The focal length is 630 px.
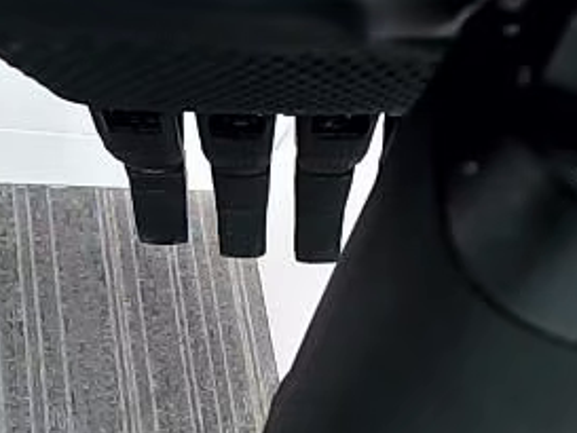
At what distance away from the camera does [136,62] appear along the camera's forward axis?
0.230 ft

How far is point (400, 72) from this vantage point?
0.070m

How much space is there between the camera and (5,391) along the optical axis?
0.531 meters

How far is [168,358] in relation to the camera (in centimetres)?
59.9

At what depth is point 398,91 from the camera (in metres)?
0.074

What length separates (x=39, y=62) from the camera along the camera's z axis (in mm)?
68

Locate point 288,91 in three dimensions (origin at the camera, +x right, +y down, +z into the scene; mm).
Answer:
(0, -15, 76)

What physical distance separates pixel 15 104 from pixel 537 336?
1.765 ft

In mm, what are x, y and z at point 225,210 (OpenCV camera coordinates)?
(-16, -2, 155)

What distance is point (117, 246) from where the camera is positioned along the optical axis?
63.5 cm

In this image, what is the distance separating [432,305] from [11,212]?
631mm

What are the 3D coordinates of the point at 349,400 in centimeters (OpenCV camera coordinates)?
(0.5, 1.4, 4.8)

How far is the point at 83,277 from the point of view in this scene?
0.606m

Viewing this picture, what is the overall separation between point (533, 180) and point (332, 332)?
20 mm

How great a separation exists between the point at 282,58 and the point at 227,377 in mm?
575

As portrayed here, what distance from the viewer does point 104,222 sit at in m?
0.642

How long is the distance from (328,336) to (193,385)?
1.882 feet
